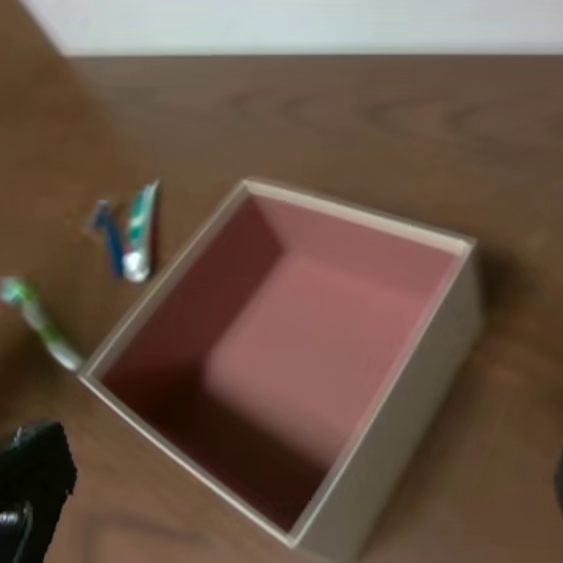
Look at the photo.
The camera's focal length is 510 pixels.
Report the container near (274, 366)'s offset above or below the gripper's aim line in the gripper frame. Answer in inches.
Down: 6.2 in.

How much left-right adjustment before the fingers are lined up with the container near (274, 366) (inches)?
Left: 1.1 in.

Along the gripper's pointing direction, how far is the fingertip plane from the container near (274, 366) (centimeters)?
26.3 cm.

